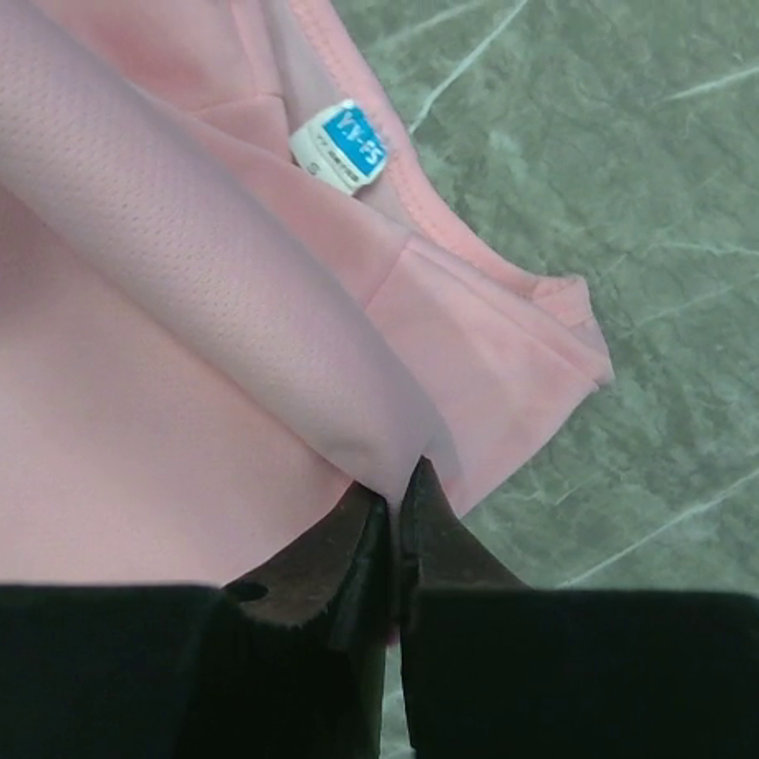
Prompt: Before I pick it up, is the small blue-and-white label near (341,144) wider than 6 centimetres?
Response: Nope

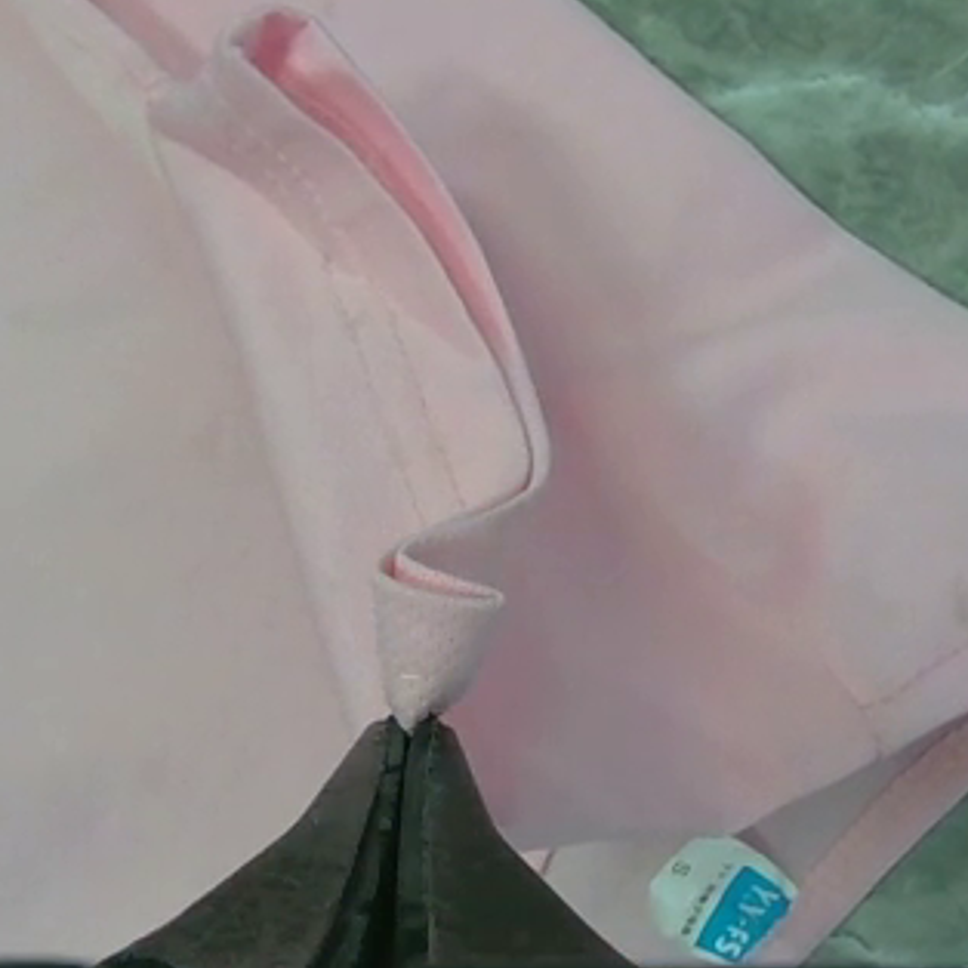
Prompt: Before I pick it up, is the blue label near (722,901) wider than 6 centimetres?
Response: Nope

